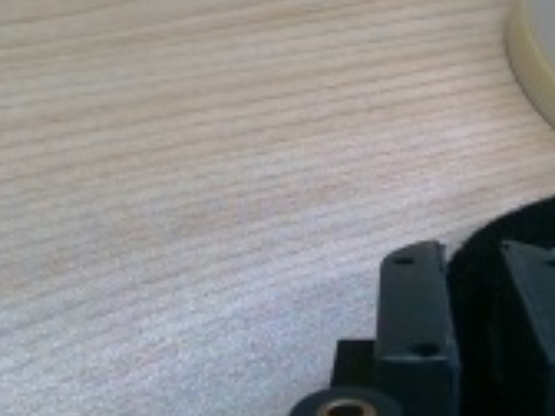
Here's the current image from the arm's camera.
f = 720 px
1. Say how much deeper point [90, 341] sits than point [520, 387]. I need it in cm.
2.6 cm.
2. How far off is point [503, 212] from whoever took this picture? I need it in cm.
12.9 cm.
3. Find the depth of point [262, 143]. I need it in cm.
13.1 cm.
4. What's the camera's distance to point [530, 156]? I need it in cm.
14.3 cm.
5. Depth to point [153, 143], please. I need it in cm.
12.7 cm.
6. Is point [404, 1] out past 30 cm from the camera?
No.
